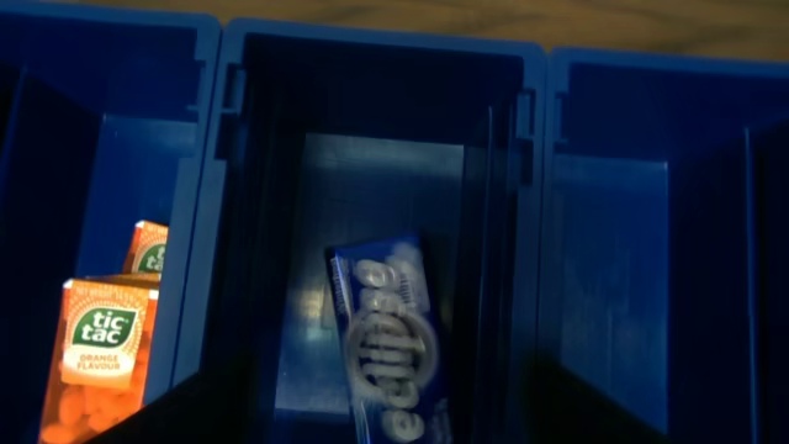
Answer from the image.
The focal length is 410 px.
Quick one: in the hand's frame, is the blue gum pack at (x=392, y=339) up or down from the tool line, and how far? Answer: 1.2 in down
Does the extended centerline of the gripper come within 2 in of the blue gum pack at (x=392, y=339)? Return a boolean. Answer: true
